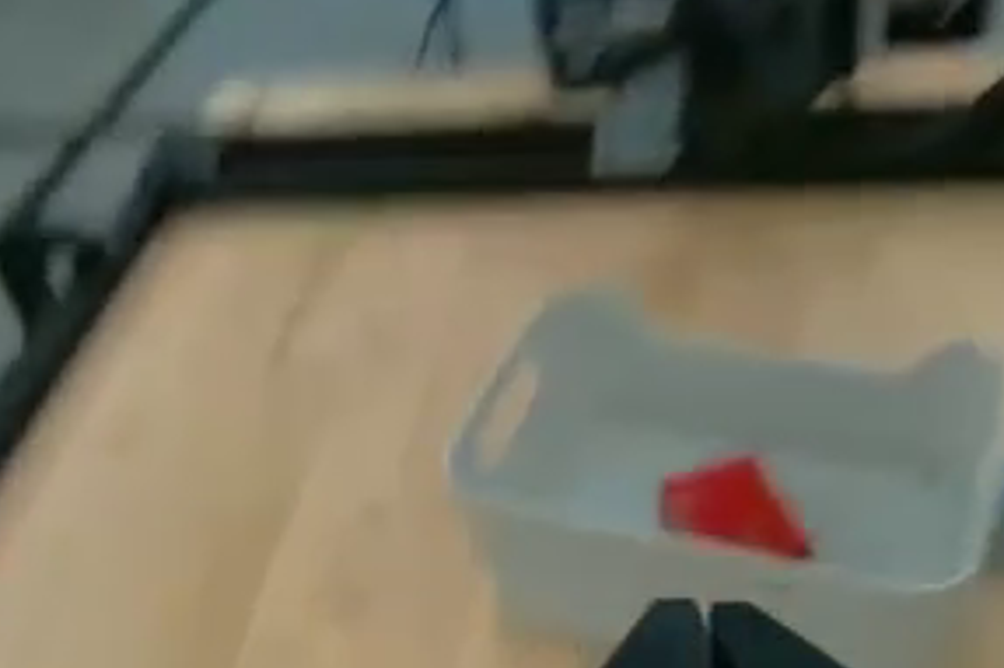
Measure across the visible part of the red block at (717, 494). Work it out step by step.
Real span ≈ 5.1 cm
Opposite edges: (666, 482), (789, 511)
Span in the image = √((789 − 666)² + (511 − 482)²) = 126 px
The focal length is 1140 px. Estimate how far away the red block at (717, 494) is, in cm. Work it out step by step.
Distance from the camera = focal length × real span / span in the image = 1140 × 5.1 / 126 = 46.1 cm
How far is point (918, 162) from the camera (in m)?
0.68
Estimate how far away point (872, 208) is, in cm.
66.7
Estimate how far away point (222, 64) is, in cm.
266.6
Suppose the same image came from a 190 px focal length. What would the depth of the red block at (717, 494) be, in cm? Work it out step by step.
Distance from the camera = focal length × real span / span in the image = 190 × 5.1 / 126 = 7.7 cm
